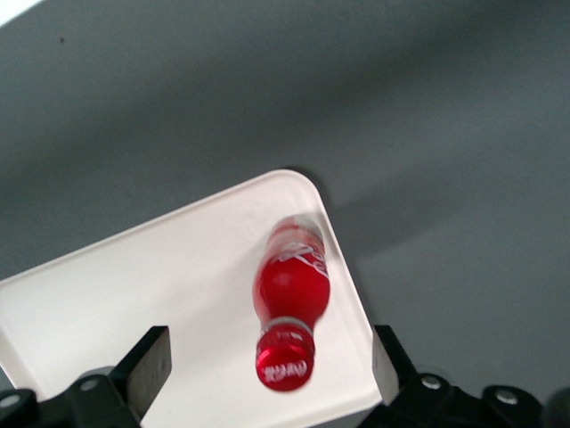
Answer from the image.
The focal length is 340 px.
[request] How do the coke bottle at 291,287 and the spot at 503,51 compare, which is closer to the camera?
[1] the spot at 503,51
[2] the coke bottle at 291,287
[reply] [2]
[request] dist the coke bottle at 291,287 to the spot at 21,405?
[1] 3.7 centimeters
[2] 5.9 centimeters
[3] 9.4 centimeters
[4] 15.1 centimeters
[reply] [4]
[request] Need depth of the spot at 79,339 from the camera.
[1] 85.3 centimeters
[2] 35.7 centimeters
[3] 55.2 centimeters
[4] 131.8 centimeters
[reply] [2]
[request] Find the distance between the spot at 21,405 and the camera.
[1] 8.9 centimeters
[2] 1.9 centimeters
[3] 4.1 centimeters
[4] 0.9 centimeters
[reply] [1]
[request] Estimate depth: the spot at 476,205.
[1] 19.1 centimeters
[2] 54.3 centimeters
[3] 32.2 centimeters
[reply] [3]
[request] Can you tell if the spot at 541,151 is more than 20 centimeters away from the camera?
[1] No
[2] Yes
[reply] [2]
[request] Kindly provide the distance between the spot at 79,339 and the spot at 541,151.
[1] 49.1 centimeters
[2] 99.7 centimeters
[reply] [1]
